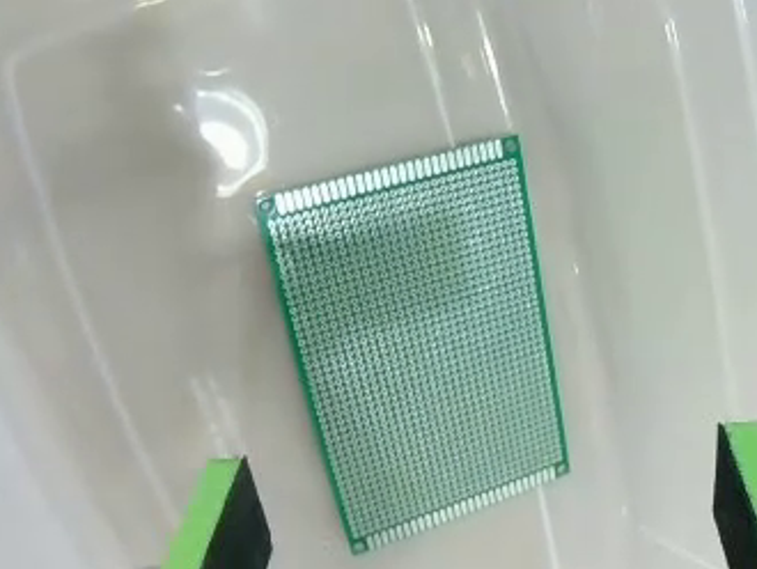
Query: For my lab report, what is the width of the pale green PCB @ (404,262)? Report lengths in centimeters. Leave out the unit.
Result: 8.1
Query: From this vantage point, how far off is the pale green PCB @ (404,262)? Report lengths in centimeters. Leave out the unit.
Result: 24.6
